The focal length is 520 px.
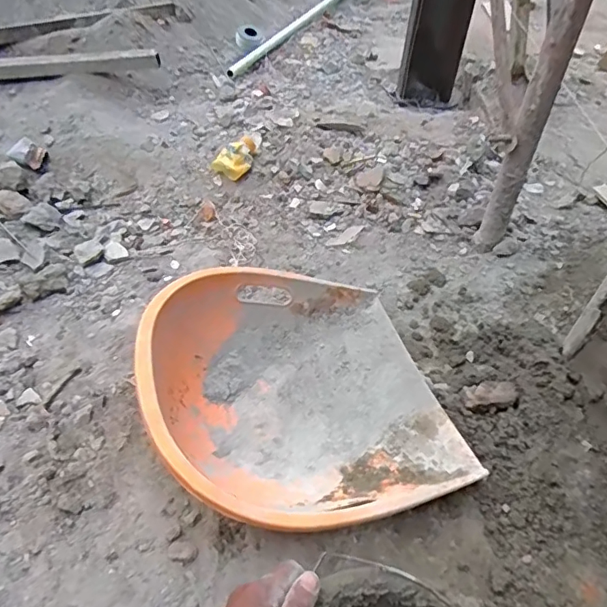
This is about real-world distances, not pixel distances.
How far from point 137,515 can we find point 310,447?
0.764 ft

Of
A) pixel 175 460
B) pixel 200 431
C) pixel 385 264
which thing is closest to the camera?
pixel 175 460

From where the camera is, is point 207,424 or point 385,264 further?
point 385,264

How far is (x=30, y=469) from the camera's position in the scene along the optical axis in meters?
0.692

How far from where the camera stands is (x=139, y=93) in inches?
51.69

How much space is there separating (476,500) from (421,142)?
2.760ft

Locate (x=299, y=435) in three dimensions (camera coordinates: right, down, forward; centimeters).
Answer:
(-0.5, 18.2, 71.5)

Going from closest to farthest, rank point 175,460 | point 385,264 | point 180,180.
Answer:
point 175,460 → point 385,264 → point 180,180

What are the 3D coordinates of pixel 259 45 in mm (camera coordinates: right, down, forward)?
(-139, -814, 1641)

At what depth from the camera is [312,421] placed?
2.394ft

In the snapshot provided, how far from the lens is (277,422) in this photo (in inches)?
28.78

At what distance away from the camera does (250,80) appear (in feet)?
4.954

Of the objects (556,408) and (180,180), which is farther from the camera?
(180,180)

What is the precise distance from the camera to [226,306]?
2.579 feet

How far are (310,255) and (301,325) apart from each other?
21.7 centimetres

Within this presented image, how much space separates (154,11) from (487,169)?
1.007 meters

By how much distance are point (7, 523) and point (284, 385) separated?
0.393 m

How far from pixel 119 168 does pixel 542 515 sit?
1051 mm

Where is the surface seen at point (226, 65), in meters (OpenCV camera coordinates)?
(-0.227, -0.701, 1.530)

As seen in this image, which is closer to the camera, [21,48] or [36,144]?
[36,144]

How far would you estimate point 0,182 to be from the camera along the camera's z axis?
43.69 inches

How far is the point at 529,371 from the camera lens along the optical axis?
30.93 inches

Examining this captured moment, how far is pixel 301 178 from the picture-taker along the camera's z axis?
1157 millimetres
